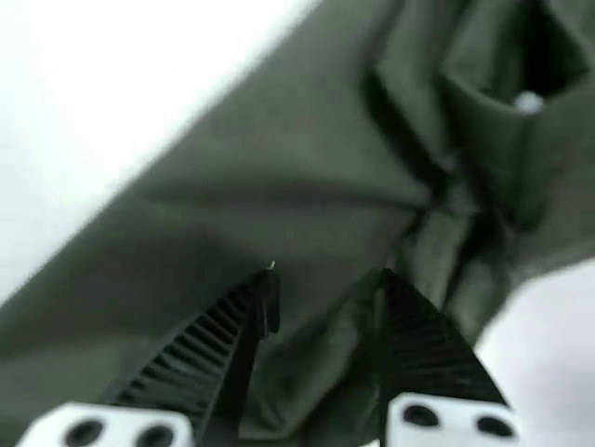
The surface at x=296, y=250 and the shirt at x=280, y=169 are 2.6 cm apart.
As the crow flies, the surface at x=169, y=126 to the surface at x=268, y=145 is 2.9 cm.
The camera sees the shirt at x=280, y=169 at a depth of 11.5 cm.
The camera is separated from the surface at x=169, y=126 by 11.8 cm.
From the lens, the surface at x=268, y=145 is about 11.4 cm away.
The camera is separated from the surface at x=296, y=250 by 12.5 cm.
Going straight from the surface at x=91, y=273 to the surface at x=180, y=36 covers 7.2 cm.
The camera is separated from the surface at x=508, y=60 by 11.1 cm.
